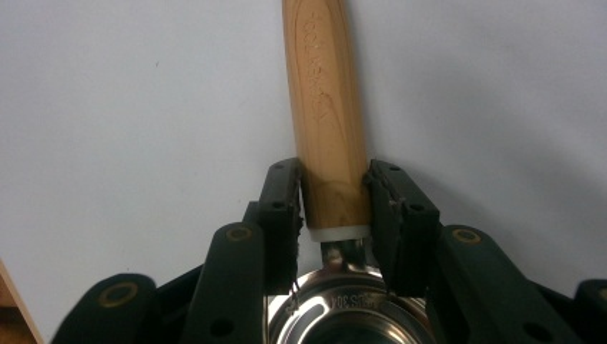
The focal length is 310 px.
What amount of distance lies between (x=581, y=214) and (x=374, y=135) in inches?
2.63

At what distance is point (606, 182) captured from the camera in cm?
9.2

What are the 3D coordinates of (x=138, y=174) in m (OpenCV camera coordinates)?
(-0.074, 0.001, 0.140)

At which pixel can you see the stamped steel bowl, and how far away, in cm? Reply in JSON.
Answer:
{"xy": [351, 316], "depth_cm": 8.1}

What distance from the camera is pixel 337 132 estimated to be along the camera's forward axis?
0.299ft

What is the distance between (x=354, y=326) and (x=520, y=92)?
89 mm

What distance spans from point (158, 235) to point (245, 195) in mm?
45

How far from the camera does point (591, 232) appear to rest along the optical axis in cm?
9.2

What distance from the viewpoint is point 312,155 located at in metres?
0.090

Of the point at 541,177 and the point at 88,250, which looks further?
the point at 88,250

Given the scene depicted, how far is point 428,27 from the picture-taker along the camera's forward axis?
0.358ft

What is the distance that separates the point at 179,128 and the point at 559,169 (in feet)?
0.459

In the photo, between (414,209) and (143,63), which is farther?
(143,63)

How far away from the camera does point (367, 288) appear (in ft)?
0.272

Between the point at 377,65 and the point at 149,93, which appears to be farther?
the point at 149,93

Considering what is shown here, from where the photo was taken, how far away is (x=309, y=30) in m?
0.107

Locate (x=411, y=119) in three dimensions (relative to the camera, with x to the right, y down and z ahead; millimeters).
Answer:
(38, -18, 109)

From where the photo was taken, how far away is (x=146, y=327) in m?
0.052
